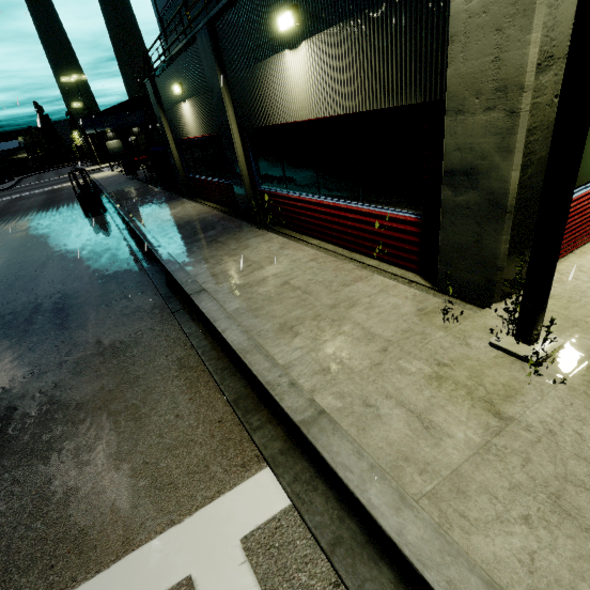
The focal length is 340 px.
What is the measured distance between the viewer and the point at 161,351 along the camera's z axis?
5.49m

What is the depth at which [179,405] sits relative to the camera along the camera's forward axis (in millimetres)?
4288

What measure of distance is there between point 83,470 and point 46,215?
76.5ft

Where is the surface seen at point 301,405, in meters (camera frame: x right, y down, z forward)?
(0.07, 1.18, 3.56)

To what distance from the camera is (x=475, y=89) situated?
394 centimetres

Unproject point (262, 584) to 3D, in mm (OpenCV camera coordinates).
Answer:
(-244, 2156, 2435)

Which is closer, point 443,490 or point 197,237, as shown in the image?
point 443,490

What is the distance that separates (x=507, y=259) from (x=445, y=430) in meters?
2.50

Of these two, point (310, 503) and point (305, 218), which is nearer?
point (310, 503)

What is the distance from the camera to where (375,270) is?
6477mm

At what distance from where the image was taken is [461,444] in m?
2.90

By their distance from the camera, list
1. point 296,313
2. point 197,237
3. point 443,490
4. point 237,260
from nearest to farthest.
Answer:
point 443,490
point 296,313
point 237,260
point 197,237

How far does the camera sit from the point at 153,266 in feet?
29.7

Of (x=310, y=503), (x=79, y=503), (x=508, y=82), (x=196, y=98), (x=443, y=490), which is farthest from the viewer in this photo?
(x=196, y=98)

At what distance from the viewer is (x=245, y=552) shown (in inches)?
104

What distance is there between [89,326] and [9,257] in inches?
386

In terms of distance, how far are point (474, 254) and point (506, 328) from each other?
3.57 ft

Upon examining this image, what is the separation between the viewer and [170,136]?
16239 mm

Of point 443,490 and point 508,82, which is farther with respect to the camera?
point 508,82

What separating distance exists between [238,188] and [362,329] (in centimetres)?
792

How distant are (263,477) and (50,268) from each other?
35.9ft

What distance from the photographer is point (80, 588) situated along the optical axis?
260 cm

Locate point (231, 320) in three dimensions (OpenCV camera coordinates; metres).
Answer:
(-1.01, 0.41, 5.41)
